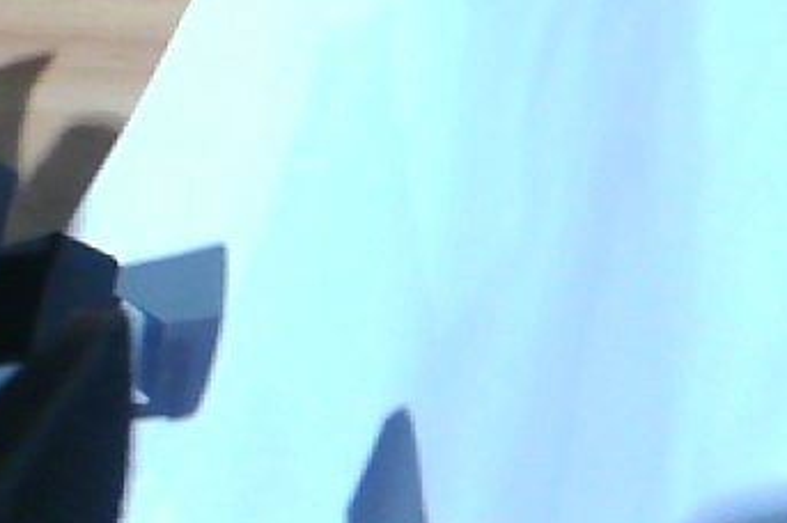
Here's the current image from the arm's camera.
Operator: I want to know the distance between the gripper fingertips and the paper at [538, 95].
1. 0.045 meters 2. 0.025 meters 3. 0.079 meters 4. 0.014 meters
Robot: 3
